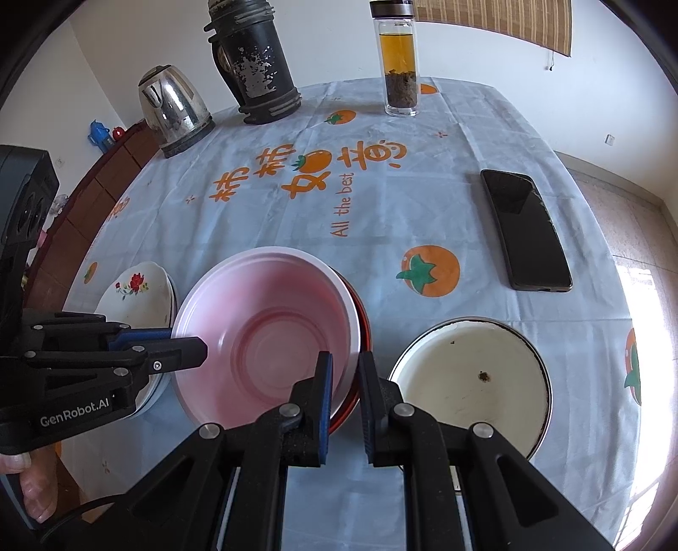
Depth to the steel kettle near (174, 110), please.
Approximately 16.0 inches.
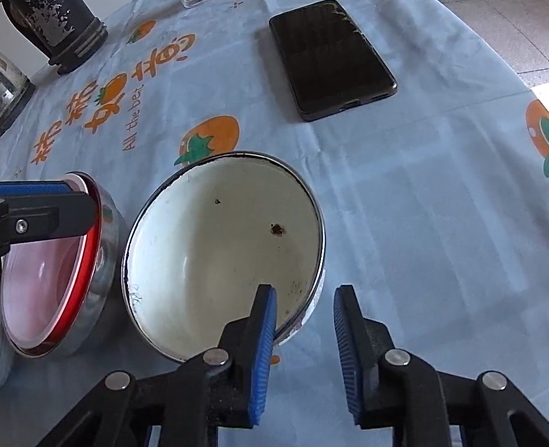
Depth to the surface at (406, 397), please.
Approximately 2.5 inches.
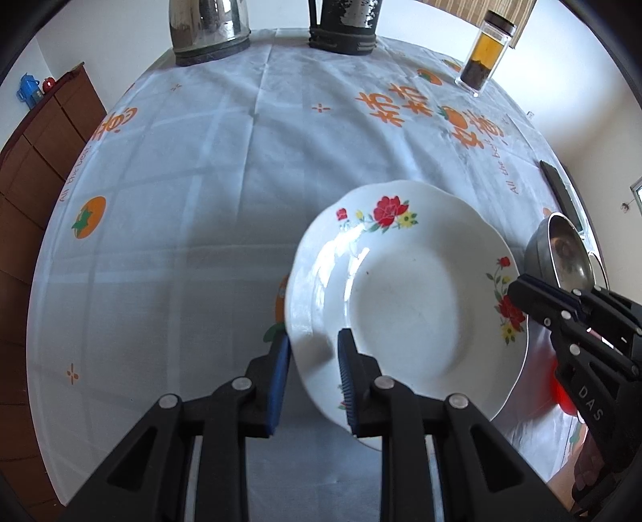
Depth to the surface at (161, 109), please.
Approximately 9.3 inches.
